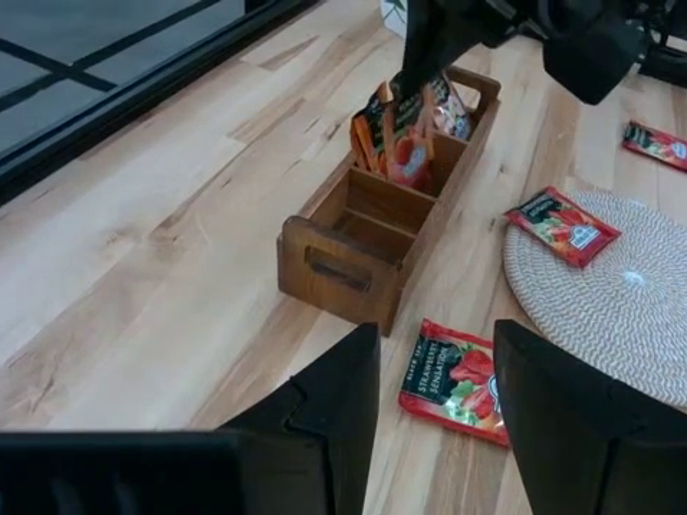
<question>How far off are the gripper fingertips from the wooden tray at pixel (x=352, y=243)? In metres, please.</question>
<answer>0.149 metres from the fingertips.</answer>
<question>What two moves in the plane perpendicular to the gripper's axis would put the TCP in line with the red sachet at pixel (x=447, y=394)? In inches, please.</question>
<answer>The gripper should go 0.7 inches right and 4.1 inches down.</answer>
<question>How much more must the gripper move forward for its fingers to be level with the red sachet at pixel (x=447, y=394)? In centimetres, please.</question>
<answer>12.7 centimetres in the pointing direction.</answer>
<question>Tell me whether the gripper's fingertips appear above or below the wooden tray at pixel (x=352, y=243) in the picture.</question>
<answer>In the picture, the gripper's fingertips are below the wooden tray at pixel (x=352, y=243).</answer>
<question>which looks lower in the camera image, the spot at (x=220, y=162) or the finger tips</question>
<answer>In the camera image, the finger tips appear lower than the spot at (x=220, y=162).</answer>
